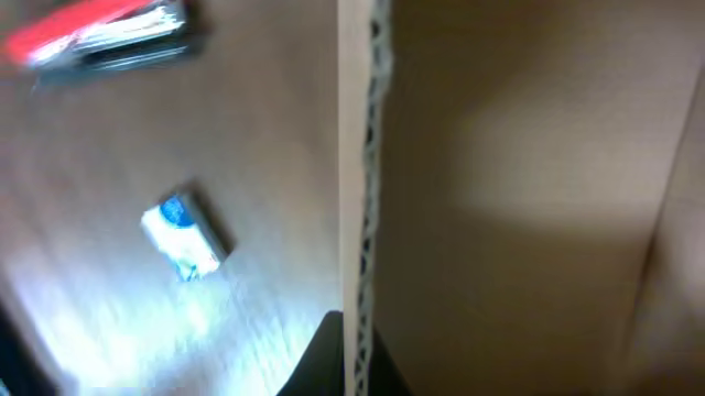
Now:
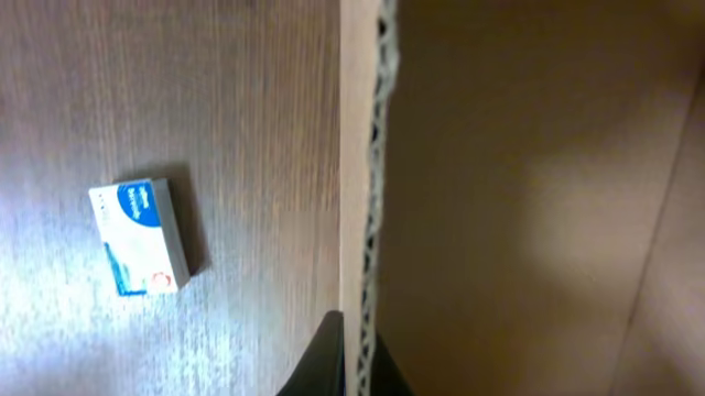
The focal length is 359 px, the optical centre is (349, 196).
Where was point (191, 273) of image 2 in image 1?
[227, 252]
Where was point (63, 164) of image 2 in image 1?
[119, 203]
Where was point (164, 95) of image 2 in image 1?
[170, 133]
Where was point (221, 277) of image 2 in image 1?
[251, 249]
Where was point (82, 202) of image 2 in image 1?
[139, 226]
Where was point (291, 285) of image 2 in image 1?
[299, 240]
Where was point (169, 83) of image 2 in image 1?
[170, 124]
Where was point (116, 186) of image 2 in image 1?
[158, 205]
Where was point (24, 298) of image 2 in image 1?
[124, 306]
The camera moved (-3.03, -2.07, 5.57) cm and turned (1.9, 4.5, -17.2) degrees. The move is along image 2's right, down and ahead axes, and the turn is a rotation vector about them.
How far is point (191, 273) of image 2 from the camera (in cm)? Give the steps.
In image 1: (227, 252)
Lens distortion: small
Corrected for the turn = (227, 252) rotated by (-1.9, -4.5, 17.2) degrees = (181, 222)
Disparity in y = 222 − 273 = -51 px
Pixels from centre = 222 − 196 = 26 px
Depth = (focal length × move down − pixels from centre × move ahead) ÷ disparity = (359 × (-2.07) − 26 × 5.57) ÷ (-51) = (-743.13 − 144.82) ÷ (-51) = -887.95 ÷ (-51) = 17.4 cm
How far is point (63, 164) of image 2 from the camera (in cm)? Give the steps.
In image 1: (119, 203)
Lens distortion: small
Corrected for the turn = (119, 203) rotated by (-1.9, -4.5, 17.2) degrees = (85, 139)
Disparity in y = 139 − 164 = -25 px
Pixels from centre = 139 − 196 = -57 px
Depth = (focal length × move down − pixels from centre × move ahead) ÷ disparity = (359 × (-2.07) − (-57) × 5.57) ÷ (-25) = (-743.13 − (-317.49)) ÷ (-25) = -425.64 ÷ (-25) = 17.0 cm
